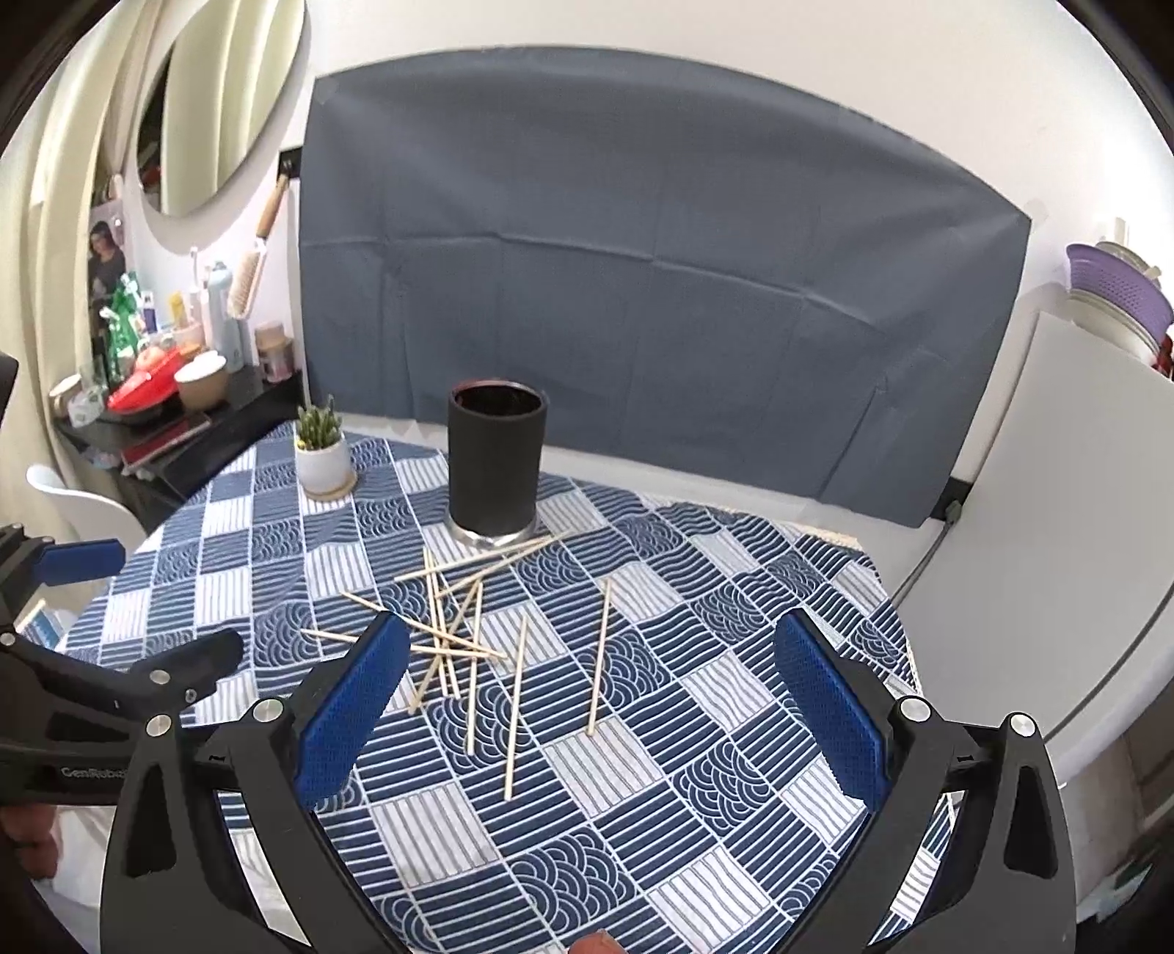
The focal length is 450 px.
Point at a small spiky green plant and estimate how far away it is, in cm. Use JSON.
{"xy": [320, 428], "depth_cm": 49.2}
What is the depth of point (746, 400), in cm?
61.4
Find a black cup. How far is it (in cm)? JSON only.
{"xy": [495, 419], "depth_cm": 42.9}
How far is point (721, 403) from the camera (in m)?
0.623
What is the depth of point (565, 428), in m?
0.685
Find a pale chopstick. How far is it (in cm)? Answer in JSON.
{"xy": [511, 750], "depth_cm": 31.1}
